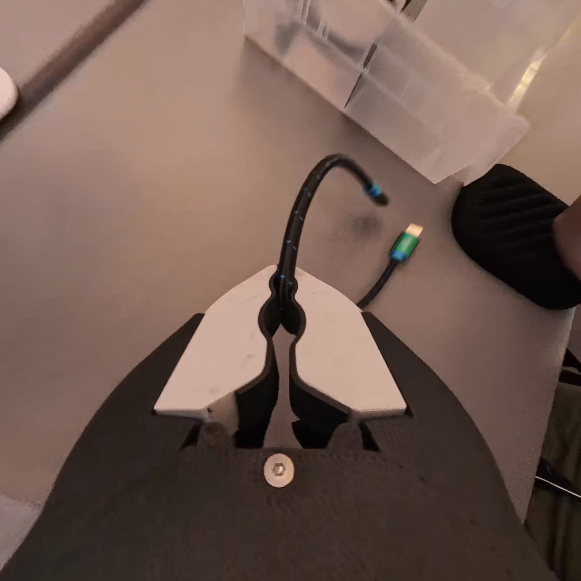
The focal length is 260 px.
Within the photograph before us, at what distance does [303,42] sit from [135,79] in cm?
16.2

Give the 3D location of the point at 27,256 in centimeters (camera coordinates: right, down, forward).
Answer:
(-20.4, -2.6, 20.0)

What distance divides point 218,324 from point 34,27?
0.351m

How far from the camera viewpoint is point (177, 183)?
23.6 cm

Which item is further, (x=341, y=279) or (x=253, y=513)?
(x=341, y=279)

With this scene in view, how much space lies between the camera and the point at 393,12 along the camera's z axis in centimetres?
18.9

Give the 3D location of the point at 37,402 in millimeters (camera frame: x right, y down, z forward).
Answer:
(-183, 80, 188)

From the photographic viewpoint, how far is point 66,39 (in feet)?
0.768

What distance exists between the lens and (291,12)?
0.756ft

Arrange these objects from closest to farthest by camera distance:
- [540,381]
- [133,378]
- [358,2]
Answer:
[133,378]
[358,2]
[540,381]

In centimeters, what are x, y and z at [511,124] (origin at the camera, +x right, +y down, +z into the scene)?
(17.3, -13.0, 20.7)

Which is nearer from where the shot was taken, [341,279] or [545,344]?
[341,279]

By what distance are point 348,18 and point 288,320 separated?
10.02 inches

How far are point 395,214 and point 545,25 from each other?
26.0 cm

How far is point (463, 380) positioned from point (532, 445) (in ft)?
0.331

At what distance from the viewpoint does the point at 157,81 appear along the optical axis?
247mm

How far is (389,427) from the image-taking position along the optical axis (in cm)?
6.1

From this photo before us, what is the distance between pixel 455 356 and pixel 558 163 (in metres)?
0.309

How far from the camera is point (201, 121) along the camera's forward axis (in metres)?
0.251

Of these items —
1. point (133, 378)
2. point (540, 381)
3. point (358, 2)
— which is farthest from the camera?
point (540, 381)

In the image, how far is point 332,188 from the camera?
271mm

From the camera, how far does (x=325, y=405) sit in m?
0.067

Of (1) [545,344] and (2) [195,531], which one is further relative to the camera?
(1) [545,344]
